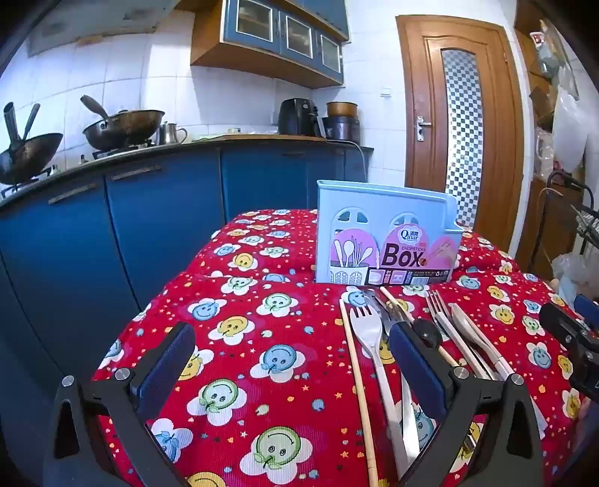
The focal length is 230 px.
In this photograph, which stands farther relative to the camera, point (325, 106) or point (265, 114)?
point (325, 106)

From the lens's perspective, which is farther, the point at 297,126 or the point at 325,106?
the point at 325,106

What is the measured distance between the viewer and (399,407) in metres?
0.119

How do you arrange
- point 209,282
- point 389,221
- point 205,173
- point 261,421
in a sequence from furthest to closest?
point 205,173 → point 209,282 → point 389,221 → point 261,421

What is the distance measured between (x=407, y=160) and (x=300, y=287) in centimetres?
151.1

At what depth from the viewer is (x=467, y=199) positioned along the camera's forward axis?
1.190 m

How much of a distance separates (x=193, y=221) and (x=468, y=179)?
62.13 inches

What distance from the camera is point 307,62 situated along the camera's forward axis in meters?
1.062

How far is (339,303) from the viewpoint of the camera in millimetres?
224

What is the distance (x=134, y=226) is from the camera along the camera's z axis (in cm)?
53.2

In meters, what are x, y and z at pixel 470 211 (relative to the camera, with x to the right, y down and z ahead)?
(1.183, -0.304, 1.203)

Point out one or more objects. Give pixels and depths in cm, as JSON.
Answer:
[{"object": "black spoon", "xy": [427, 332], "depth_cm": 16.8}, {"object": "white plastic fork", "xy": [369, 337], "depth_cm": 17.6}, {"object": "red smiley-flower tablecloth", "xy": [262, 337], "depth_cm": 18.8}, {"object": "pale blue utensil box", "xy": [386, 240], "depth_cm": 23.2}]

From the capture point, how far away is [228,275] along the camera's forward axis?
0.973 ft

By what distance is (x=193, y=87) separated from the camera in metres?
0.912

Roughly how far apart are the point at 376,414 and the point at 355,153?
151.8cm

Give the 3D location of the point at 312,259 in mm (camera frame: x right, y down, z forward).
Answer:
(25, 4, 325)

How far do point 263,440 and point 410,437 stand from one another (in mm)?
89

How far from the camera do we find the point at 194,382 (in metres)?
0.141
